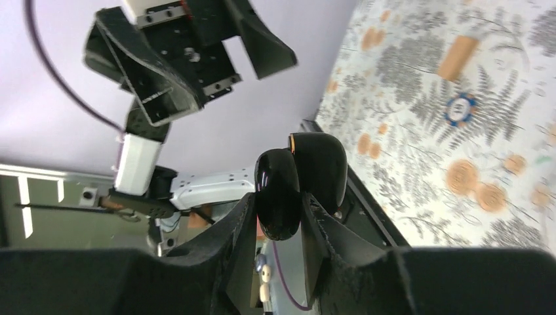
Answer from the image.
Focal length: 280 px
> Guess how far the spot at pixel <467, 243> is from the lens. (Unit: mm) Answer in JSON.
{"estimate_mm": 300}
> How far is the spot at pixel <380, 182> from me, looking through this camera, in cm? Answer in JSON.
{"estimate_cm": 45.9}
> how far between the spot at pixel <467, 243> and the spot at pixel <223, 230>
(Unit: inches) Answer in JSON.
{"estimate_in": 12.2}
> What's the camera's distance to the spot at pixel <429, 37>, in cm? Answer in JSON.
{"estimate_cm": 40.4}
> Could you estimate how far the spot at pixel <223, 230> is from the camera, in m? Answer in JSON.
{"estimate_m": 0.090}
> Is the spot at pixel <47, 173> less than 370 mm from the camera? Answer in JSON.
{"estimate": false}
